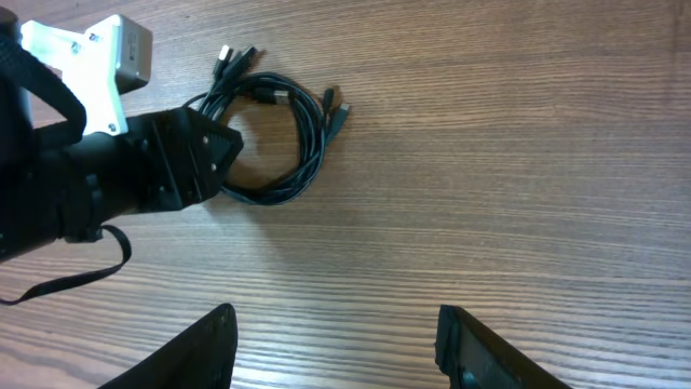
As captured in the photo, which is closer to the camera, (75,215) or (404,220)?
(75,215)

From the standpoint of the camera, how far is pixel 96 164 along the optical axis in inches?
8.05

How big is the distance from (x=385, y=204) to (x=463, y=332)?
22.4 centimetres

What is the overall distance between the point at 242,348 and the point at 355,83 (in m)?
0.27

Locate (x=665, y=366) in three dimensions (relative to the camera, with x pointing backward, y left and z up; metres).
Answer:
(-0.258, -0.239, -0.128)

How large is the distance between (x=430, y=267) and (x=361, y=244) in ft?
0.20

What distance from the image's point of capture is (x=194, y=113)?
245 mm

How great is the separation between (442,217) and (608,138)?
137 mm

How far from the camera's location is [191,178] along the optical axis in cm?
23.8

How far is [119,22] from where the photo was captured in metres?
0.22

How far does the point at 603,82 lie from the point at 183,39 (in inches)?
14.64

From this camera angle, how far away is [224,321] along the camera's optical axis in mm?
84

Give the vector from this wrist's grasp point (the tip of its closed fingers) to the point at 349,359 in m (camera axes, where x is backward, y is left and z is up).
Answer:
(-0.220, -0.007, -0.114)

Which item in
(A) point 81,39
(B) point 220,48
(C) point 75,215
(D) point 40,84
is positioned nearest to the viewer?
(D) point 40,84

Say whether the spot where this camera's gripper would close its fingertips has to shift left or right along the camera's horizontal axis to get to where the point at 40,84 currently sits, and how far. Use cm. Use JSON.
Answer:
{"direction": "left", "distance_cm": 13.9}

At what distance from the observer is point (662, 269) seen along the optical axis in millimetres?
257

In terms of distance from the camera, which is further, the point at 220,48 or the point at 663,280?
the point at 220,48

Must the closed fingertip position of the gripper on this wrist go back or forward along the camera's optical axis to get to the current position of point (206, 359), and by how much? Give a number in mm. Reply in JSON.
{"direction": "back", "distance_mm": 20}

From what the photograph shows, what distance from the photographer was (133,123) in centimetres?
22.2

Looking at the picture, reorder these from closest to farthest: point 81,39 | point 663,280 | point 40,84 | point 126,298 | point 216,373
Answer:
point 216,373, point 40,84, point 81,39, point 663,280, point 126,298

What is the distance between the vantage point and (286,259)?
32.6cm

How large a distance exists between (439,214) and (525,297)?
94mm

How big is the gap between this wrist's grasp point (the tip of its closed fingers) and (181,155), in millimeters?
185

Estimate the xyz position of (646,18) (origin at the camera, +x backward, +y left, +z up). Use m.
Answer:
(-0.256, -0.224, 0.128)

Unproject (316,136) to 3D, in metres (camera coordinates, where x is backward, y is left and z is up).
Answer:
(-0.311, 0.022, 0.050)

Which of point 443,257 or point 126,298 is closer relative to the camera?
point 443,257

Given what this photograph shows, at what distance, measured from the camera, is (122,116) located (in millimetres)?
222
